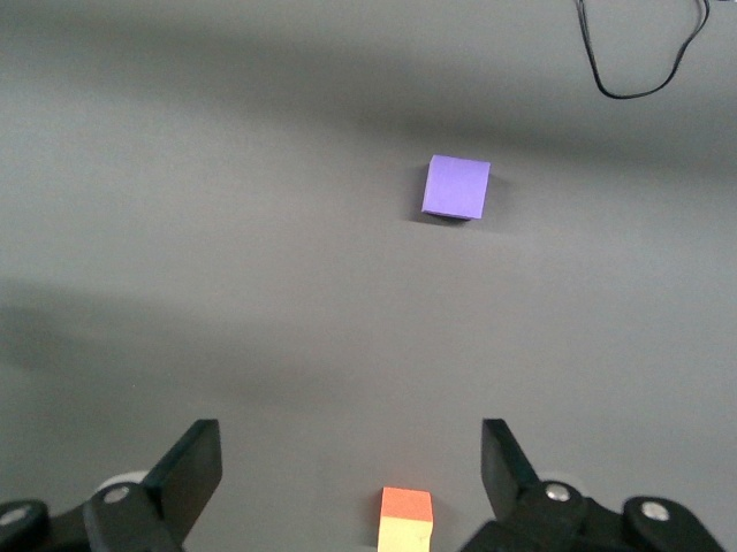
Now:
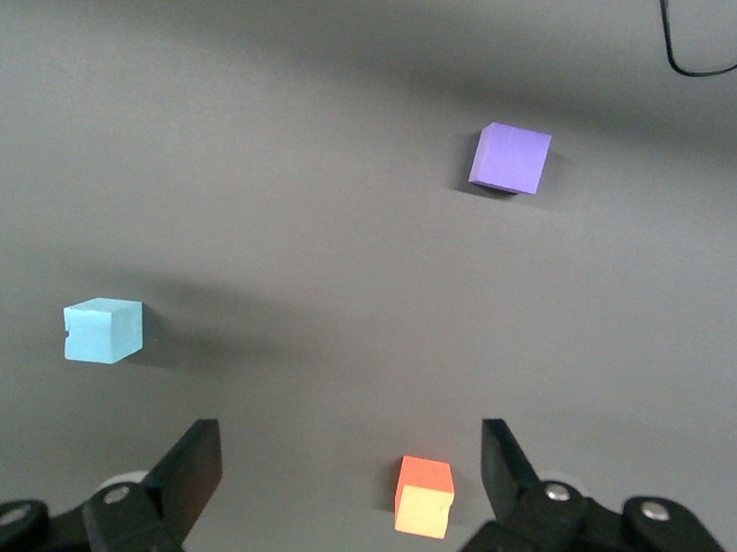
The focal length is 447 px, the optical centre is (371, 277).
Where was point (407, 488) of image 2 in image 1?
[387, 519]
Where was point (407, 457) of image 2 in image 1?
[387, 488]
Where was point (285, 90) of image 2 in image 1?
[243, 140]
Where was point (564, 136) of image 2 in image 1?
[508, 162]
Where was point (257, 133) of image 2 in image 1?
[220, 182]
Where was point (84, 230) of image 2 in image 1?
[63, 284]
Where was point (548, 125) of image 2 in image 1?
[492, 154]
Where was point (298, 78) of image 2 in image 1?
[255, 129]
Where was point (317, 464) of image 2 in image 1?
[298, 501]
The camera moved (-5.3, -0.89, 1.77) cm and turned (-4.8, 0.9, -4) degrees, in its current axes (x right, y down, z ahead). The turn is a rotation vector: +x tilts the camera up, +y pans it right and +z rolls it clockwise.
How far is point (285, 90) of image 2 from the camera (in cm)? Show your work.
In image 1: (243, 140)
Lens distortion: small
Without the rotation = (243, 140) rotated by (4.8, -0.9, 4) degrees = (243, 88)
Parallax in x = 243 - 285 = -42 px
Pixels from centre = 243 - 371 = -128 px
Depth = (focal length * move right - pixels from centre * move ahead) / parallax = (447 * (-5.3) - (-128) * 1.77) / (-42) = (-2369.1 - (-226.56)) / (-42) = -2142.54 / (-42) = 51.0 cm
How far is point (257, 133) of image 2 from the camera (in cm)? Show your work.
In image 1: (220, 182)
Lens distortion: small
Without the rotation = (220, 182) rotated by (4.8, -0.9, 4) degrees = (217, 130)
Parallax in x = 217 - 257 = -40 px
Pixels from centre = 217 - 371 = -154 px
Depth = (focal length * move right - pixels from centre * move ahead) / parallax = (447 * (-5.3) - (-154) * 1.77) / (-40) = (-2369.1 - (-272.58)) / (-40) = -2096.52 / (-40) = 52.4 cm
